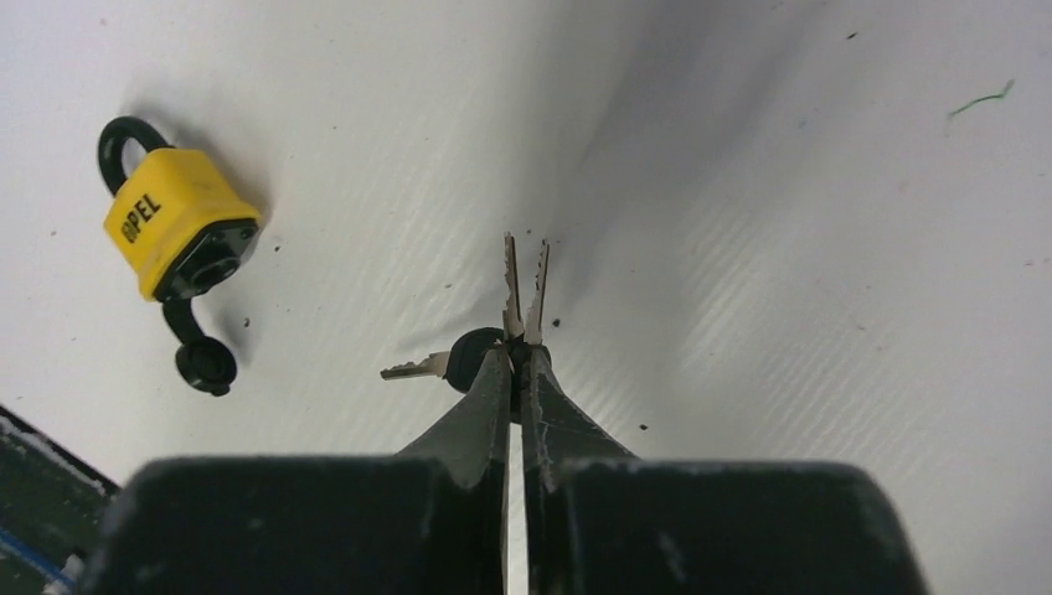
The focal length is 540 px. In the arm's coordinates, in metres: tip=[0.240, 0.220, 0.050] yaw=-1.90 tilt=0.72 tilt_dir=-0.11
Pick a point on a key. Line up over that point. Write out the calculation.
Key: at (454, 365)
Going straight down, the gripper lands at: (540, 326)
Offset right in the picture ≈ -0.032 m
Offset up in the picture ≈ -0.016 m
Picture right, in the arm's axes = (cos(yaw), sin(yaw)) = (cos(-1.90), sin(-1.90)) = (-0.323, -0.946)
Picture up, in the arm's axes = (-sin(yaw), cos(yaw)) = (0.946, -0.323)
Move = offset right * picture right + offset up * picture up = -0.032 * (-0.323, -0.946) + (-0.016) * (0.946, -0.323) = (-0.005, 0.035) m
New position = tip + move = (0.240, 0.220) + (-0.005, 0.035) = (0.235, 0.255) m
Distance to move = sqrt((-0.005)^2 + 0.035^2) = 0.035 m
Already lined up (within 0.02 m)? 0.035 >= 0.02, so no
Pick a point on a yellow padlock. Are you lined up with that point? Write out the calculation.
Yellow padlock: at (180, 226)
Going straight down, the gripper lands at: (540, 326)
Offset right in the picture ≈ -0.118 m
Offset up in the picture ≈ 0.035 m
Picture right, in the arm's axes = (cos(yaw), sin(yaw)) = (cos(-1.90), sin(-1.90)) = (-0.323, -0.946)
Picture up, in the arm's axes = (-sin(yaw), cos(yaw)) = (0.946, -0.323)
Move = offset right * picture right + offset up * picture up = -0.118 * (-0.323, -0.946) + 0.035 * (0.946, -0.323) = (0.071, 0.100) m
New position = tip + move = (0.240, 0.220) + (0.071, 0.100) = (0.311, 0.320) m
Distance to move = sqrt(0.071^2 + 0.100^2) = 0.123 m
Lined up (within 0.02 m)? 0.123 >= 0.02, so no
